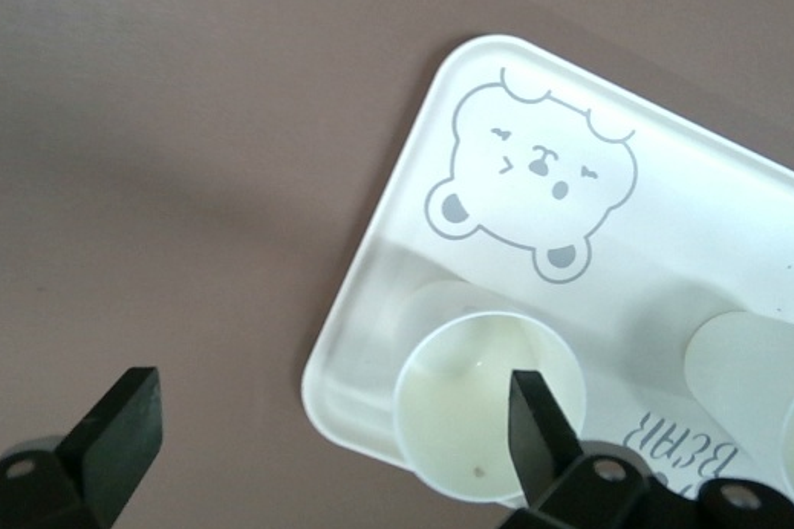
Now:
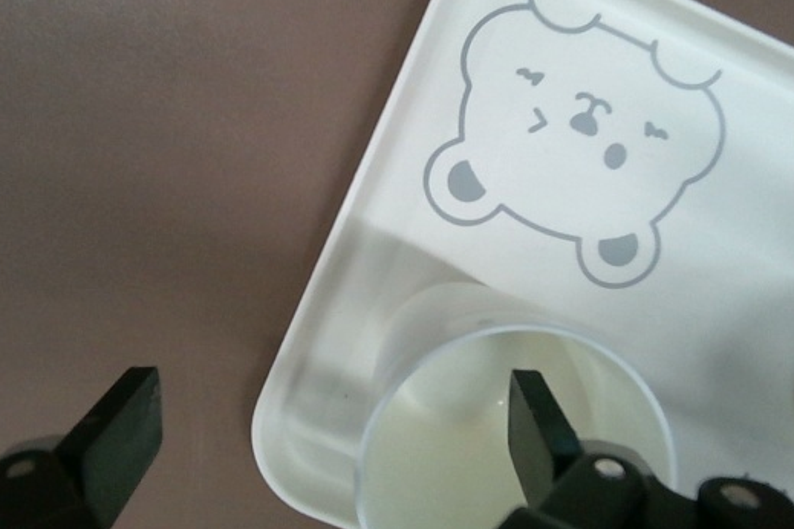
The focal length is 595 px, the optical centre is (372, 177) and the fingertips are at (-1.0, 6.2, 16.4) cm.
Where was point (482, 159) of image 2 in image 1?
[466, 193]
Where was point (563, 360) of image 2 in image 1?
[520, 333]
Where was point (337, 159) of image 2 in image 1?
[363, 192]
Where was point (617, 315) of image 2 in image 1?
[559, 302]
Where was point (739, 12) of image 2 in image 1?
[646, 91]
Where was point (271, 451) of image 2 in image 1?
[316, 401]
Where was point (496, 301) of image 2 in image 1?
[476, 294]
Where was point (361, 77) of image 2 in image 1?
[381, 133]
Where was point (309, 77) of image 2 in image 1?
[344, 132]
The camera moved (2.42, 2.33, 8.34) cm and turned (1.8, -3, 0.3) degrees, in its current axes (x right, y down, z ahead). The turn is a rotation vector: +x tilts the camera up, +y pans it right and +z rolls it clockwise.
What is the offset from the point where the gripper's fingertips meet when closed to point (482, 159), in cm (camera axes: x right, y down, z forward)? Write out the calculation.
In image 1: (466, 193)
Lens distortion: small
Corrected for the turn = (466, 193) rotated by (-1.8, 3, -0.3) degrees = (499, 211)
Shift in y = 211 - 159 = 52 px
Pixels from centre = 211 - 177 = 34 px
Depth = (focal length · move down - pixels from centre · move ahead) / shift = (595 · 2.33 - 34 · 8.34) / 52 = (1386.35 - 283.56) / 52 = 1102.79 / 52 = 21.2 cm
Right of the camera = (x - centre x) · depth / focal length = (482 - 372) · 21.2 / 595 = 3.9 cm
Down from the camera = (y - centre y) · depth / focal length = (159 - 177) · 21.2 / 595 = -0.6 cm
Offset = (right, down, depth) - fingertips = (3.9, -0.6, 21.2) - (-1.0, 6.2, 16.4) = (4.9, -6.8, 4.8) cm
Between the fingers? no
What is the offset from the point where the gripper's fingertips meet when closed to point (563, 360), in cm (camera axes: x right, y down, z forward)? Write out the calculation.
In image 1: (520, 333)
Lens distortion: small
Corrected for the turn = (520, 333) rotated by (-1.8, 3, -0.3) degrees = (556, 355)
Shift in x = 556 - 563 = -7 px, too small to triangulate
Depth ≈ 20.4 cm
Right of the camera = (x - centre x) · depth / focal length = (563 - 372) · 20.4 / 595 = 6.5 cm
Down from the camera = (y - centre y) · depth / focal length = (360 - 177) · 20.4 / 595 = 6.3 cm
Offset = (right, down, depth) - fingertips = (6.5, 6.3, 20.4) - (-1.0, 6.2, 16.4) = (7.5, 0.1, 4.0) cm
Between the fingers? no
